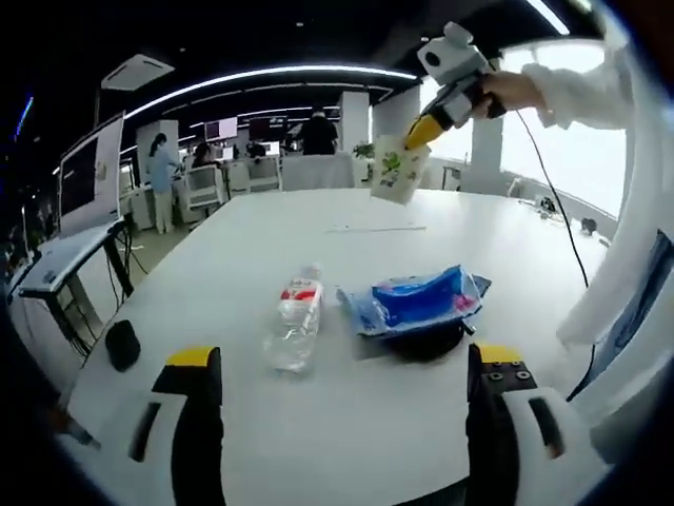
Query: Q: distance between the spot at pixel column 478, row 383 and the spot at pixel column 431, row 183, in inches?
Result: 150.2in
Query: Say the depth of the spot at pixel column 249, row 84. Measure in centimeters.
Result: 376.2cm
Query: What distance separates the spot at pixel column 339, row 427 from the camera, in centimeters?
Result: 15.9cm
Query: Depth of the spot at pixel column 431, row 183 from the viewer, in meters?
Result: 3.420m
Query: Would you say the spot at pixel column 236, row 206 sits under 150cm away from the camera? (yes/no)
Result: yes
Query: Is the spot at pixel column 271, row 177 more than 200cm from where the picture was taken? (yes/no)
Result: yes
